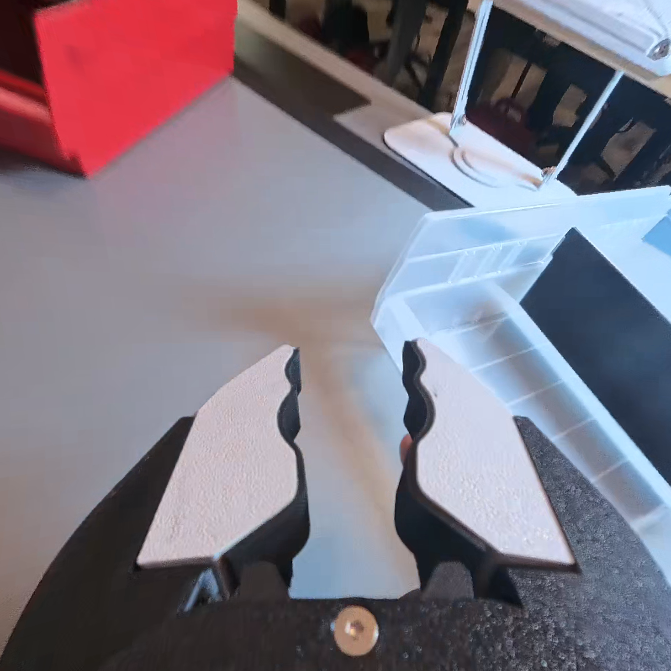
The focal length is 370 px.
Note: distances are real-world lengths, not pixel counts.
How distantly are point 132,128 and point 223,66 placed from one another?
0.574ft

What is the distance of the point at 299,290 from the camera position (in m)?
0.294

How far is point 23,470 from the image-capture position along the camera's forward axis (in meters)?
0.186

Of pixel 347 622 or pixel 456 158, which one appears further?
pixel 456 158

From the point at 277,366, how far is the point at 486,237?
17.4 cm

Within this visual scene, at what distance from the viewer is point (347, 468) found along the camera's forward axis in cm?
21.1

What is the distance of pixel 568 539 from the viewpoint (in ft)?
0.193

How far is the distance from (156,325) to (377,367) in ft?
0.493

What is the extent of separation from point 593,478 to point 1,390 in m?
0.363

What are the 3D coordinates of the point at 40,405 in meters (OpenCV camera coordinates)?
(-0.159, 0.040, 0.207)

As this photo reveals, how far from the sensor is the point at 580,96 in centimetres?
211.0

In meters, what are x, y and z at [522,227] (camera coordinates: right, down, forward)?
(0.122, -0.068, 0.238)

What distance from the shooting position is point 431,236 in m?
0.205

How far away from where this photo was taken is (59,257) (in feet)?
0.893

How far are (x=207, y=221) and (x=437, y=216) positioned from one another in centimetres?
20.3

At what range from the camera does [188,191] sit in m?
0.341

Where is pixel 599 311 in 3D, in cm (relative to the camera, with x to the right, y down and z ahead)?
(18.8, -1.6, 25.2)

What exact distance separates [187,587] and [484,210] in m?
0.220

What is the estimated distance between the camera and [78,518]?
6.93 inches
